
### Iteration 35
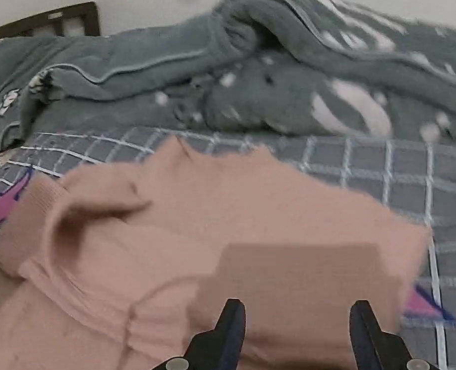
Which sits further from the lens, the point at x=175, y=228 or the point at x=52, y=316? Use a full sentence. Of the two, the point at x=52, y=316 and the point at x=175, y=228, the farther is the point at x=175, y=228.
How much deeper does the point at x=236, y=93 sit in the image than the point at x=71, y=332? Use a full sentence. Relative to the point at x=71, y=332, the point at x=236, y=93 is further back by 0.210 m.

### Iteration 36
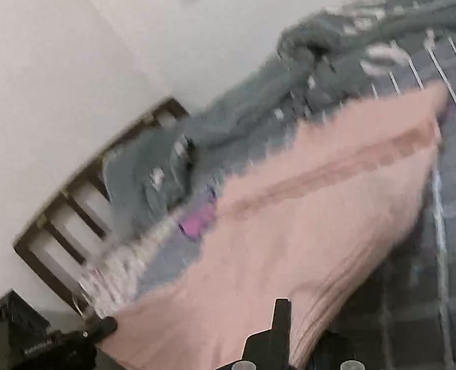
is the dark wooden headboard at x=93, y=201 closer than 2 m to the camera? Yes
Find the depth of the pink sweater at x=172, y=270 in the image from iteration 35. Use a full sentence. The image puts the pink sweater at x=172, y=270 in the image from iteration 35 at a depth of 0.198 m.
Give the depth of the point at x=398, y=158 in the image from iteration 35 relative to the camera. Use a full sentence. The distance from the camera to the point at x=398, y=158 in the image from iteration 35 comes out to 0.269 m.

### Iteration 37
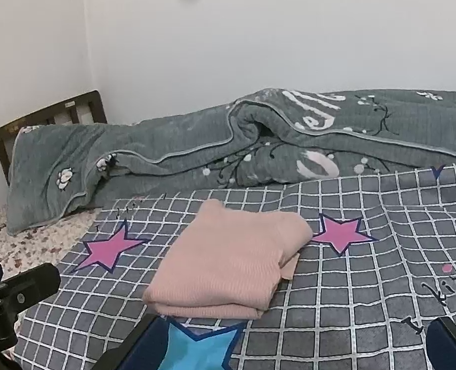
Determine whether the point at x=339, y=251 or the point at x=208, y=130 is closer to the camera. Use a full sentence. Of the point at x=339, y=251 and the point at x=208, y=130, the shallower in depth is the point at x=339, y=251.
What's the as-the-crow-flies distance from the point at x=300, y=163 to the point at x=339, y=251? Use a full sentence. The estimated distance from the point at x=339, y=251 to the point at x=300, y=163 is 0.258 m.
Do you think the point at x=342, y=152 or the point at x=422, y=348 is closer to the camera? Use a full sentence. Out of the point at x=342, y=152 and the point at x=422, y=348, closest to the camera is the point at x=422, y=348.
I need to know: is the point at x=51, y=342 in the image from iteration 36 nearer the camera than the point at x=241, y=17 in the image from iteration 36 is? Yes
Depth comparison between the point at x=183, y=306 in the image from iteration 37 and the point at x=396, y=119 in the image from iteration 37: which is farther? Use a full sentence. Seen from the camera, of the point at x=183, y=306 in the image from iteration 37 and the point at x=396, y=119 in the image from iteration 37 the further one is the point at x=396, y=119 in the image from iteration 37.
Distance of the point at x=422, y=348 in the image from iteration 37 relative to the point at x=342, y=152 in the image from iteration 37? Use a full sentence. The point at x=342, y=152 in the image from iteration 37 and the point at x=422, y=348 in the image from iteration 37 are 0.474 m apart.
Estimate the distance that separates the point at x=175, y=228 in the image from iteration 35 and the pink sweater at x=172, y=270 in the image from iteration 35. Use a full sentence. The segment joining the point at x=175, y=228 in the image from iteration 35 and the pink sweater at x=172, y=270 in the image from iteration 35 has a length of 0.052 m.
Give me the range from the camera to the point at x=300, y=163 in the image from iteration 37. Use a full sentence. Relative to the camera, the point at x=300, y=163 in the image from iteration 37 sits at a depth of 0.665 m.
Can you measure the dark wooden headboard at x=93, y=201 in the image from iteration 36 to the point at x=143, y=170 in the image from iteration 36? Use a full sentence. The real-world distance between the dark wooden headboard at x=93, y=201 in the image from iteration 36 and the point at x=143, y=170 in the image from iteration 36 is approximately 0.281 m.
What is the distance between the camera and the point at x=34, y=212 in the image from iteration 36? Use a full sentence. From the lens, the point at x=34, y=212 in the image from iteration 36 is about 0.977 m away.
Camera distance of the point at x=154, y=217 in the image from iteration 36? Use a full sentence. The image puts the point at x=154, y=217 in the image from iteration 36 at a depth of 0.991 m.
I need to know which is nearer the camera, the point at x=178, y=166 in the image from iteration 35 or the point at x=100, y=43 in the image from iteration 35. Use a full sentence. Of the point at x=178, y=166 in the image from iteration 35 and the point at x=100, y=43 in the image from iteration 35, the lower depth value goes to the point at x=178, y=166 in the image from iteration 35.
